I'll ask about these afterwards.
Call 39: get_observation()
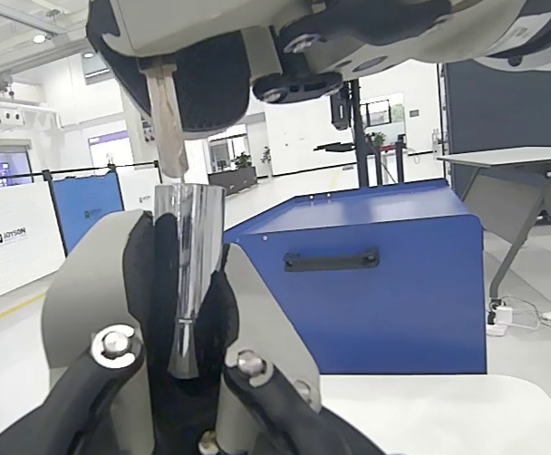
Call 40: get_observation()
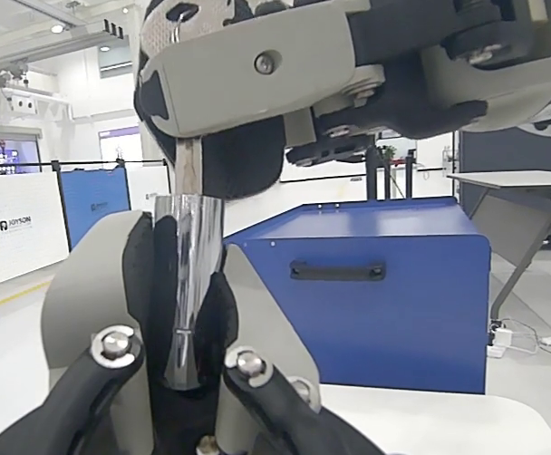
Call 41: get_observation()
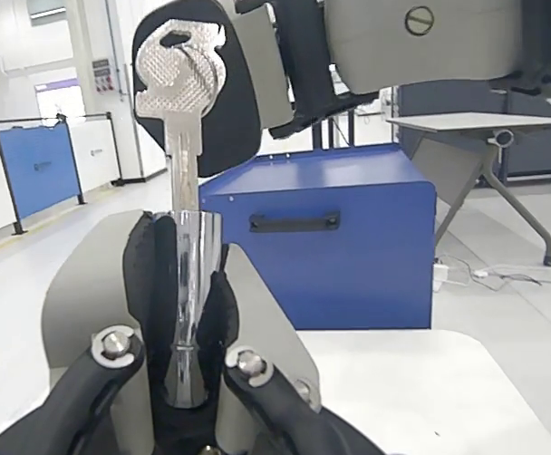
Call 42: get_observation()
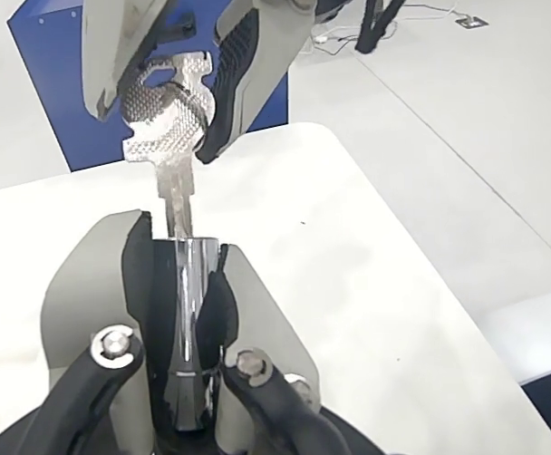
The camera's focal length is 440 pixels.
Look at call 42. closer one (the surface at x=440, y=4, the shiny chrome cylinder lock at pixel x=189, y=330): the shiny chrome cylinder lock at pixel x=189, y=330
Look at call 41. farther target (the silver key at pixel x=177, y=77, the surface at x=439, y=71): the surface at x=439, y=71
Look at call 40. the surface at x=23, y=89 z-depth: 582 cm
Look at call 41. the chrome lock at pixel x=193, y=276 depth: 11 cm
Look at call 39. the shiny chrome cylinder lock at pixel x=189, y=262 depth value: 11 cm
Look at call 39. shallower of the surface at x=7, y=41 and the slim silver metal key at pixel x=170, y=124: the slim silver metal key at pixel x=170, y=124
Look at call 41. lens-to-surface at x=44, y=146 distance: 465 cm
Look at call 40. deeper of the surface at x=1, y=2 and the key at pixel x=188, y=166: the surface at x=1, y=2
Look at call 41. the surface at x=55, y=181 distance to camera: 486 cm
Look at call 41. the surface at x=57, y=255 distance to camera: 328 cm
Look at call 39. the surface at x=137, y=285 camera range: 10 cm
